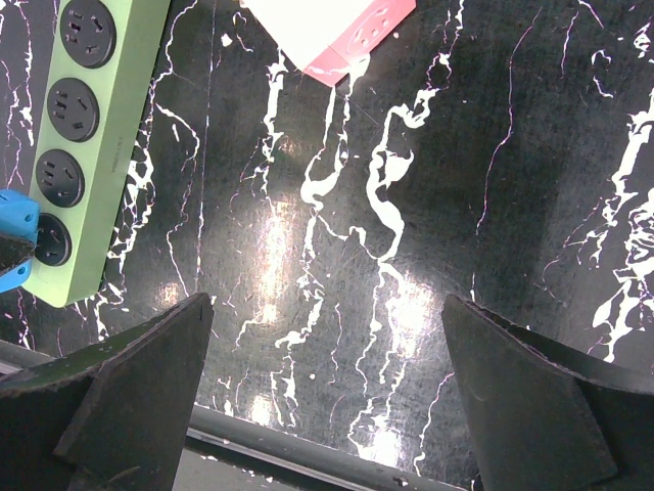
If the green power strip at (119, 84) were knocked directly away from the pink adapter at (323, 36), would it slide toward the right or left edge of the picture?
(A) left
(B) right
A
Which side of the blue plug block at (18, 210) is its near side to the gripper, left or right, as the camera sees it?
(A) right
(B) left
A
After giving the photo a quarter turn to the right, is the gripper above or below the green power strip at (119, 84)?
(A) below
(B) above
A
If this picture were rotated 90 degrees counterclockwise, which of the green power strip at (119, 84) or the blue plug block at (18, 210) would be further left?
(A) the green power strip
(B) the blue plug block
A
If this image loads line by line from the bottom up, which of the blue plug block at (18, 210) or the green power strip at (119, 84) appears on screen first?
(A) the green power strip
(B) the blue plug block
B
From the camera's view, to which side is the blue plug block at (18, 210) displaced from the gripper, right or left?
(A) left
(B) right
A
